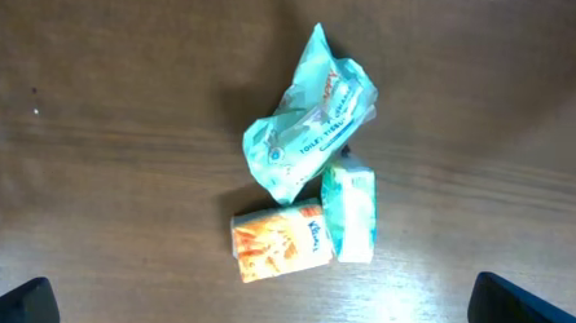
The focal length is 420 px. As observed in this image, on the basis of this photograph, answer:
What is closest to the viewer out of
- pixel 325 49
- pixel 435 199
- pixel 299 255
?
pixel 325 49

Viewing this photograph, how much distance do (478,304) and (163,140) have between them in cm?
27.0

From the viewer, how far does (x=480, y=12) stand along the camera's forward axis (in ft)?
1.105

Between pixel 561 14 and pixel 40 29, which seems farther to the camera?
pixel 561 14

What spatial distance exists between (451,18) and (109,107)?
27.4 centimetres

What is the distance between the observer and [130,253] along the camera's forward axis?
0.343 meters

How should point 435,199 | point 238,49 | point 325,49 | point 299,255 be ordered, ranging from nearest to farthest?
1. point 325,49
2. point 238,49
3. point 299,255
4. point 435,199

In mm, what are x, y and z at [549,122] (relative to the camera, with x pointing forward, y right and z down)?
(374, 227, -34)

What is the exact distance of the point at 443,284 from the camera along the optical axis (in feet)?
1.322

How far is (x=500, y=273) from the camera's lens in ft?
1.344

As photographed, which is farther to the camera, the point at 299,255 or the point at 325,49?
the point at 299,255

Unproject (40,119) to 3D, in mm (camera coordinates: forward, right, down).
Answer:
(302, -185, -31)

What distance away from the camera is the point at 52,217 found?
12.76 inches

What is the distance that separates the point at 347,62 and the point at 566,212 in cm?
26.6

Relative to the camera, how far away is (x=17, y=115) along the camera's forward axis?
29.9 cm

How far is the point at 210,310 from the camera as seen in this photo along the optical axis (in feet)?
1.216

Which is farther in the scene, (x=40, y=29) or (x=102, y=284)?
(x=102, y=284)

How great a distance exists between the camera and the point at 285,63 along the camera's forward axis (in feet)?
1.057

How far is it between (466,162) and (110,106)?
297 millimetres

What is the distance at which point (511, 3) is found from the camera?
1.113ft

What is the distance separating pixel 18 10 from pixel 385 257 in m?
0.352

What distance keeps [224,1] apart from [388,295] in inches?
11.56

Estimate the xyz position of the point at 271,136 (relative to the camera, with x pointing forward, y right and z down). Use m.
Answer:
(0.302, -0.013, -0.018)
